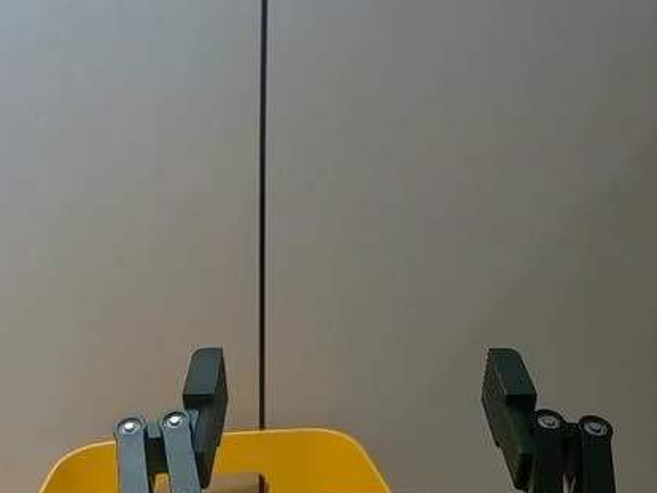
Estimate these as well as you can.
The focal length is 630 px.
Question: the camera and the surface at 517,24 less than 0.2 m apart?
[A] No
[B] Yes
Answer: [A]

Question: How far would I have to move to get from the surface at 576,272 to the surface at 557,458 in a straight line?
[A] 1.189 m
[B] 0.533 m
[C] 0.796 m
[D] 0.357 m
Answer: [D]

Question: How far into the scene is the surface at 576,272, counting from the camera?
[A] 0.470 m
[B] 0.086 m
[C] 0.151 m
[D] 0.267 m
Answer: [A]

Question: How do the surface at 93,58 and the surface at 527,420 compare, which is closer to the camera?
[A] the surface at 527,420
[B] the surface at 93,58
Answer: [A]

Question: Please compute the straight-line distance between the surface at 517,24 and the surface at 93,58.
[A] 0.080 m
[B] 0.151 m
[C] 0.286 m
Answer: [C]

Question: how far away is the surface at 583,35 from the camera in this shot
[A] 0.441 m
[B] 0.889 m
[C] 0.218 m
[D] 0.108 m
Answer: [A]

Question: please estimate depth for the surface at 271,427
[A] 0.454 m
[B] 0.271 m
Answer: [A]

Question: At what distance from the camera does the surface at 557,458 appear?
[A] 0.200 m
[B] 0.408 m
[C] 0.286 m
[D] 0.140 m
Answer: [D]

